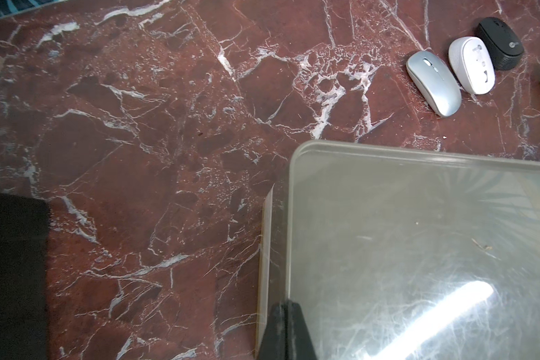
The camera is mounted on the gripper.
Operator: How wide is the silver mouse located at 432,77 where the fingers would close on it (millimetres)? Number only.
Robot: 57
